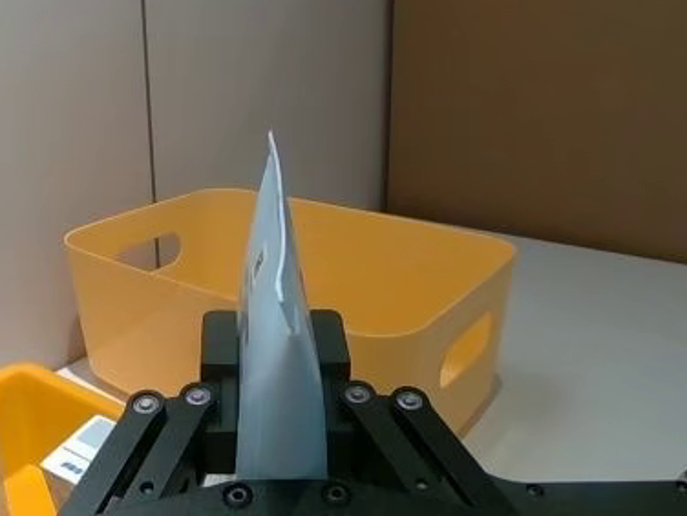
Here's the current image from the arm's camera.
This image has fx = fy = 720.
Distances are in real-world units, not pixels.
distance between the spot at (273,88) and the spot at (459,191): 33 centimetres.
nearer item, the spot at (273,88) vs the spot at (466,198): The spot at (273,88).
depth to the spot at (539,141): 91 centimetres.
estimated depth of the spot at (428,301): 59 centimetres.
